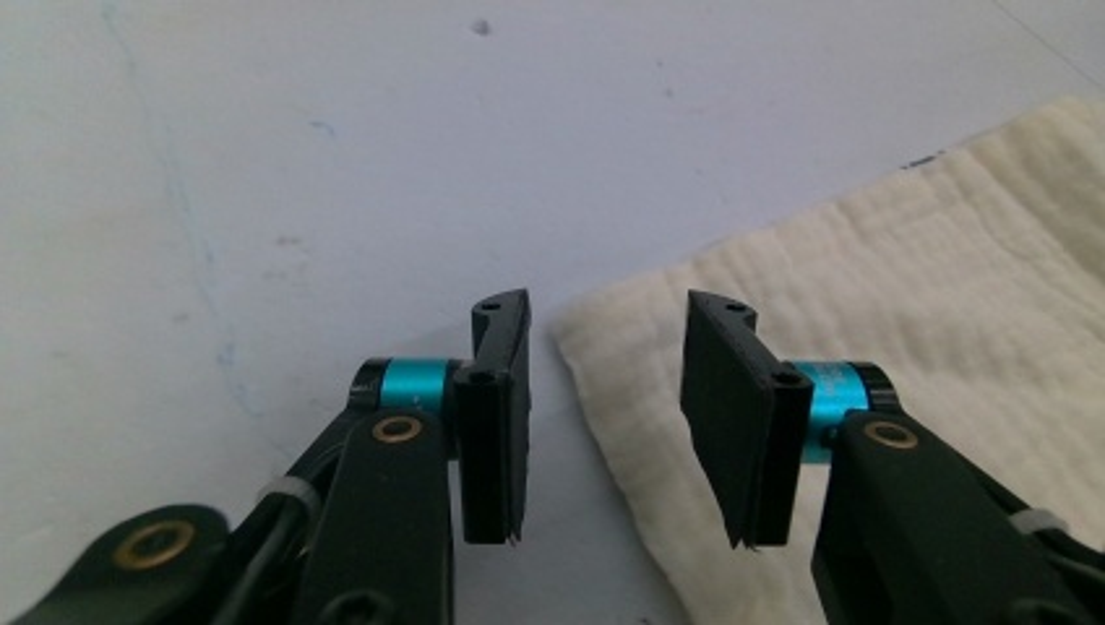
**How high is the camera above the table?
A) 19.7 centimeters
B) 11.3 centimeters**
B

